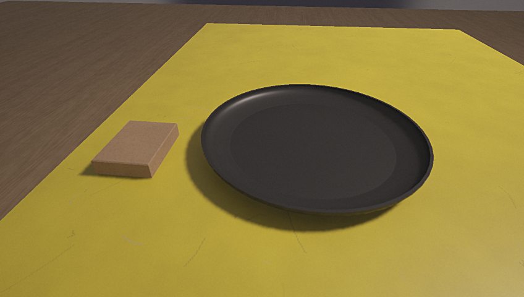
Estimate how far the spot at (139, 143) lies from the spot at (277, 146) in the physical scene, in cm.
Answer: 11.8 cm
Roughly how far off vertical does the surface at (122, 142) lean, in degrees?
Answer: 90 deg
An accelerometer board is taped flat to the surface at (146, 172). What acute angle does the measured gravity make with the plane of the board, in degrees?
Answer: 0 deg
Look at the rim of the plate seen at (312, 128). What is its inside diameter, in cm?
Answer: 19.3 cm
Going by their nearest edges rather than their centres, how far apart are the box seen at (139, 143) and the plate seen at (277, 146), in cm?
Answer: 2.7 cm
